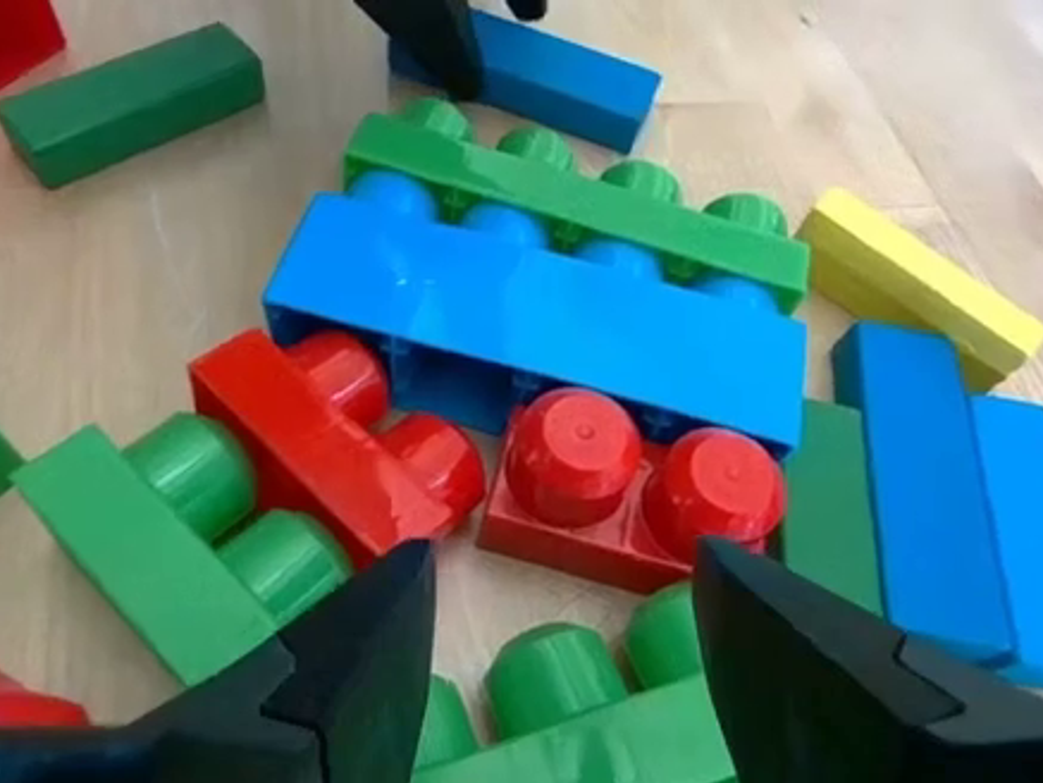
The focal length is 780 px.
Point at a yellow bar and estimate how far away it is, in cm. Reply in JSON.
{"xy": [917, 285], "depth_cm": 21.8}
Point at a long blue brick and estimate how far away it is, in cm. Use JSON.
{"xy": [535, 325], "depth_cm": 18.1}
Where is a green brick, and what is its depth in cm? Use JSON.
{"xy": [562, 717], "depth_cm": 14.6}
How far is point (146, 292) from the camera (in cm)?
21.0
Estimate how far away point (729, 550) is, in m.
0.100
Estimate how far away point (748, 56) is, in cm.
30.0
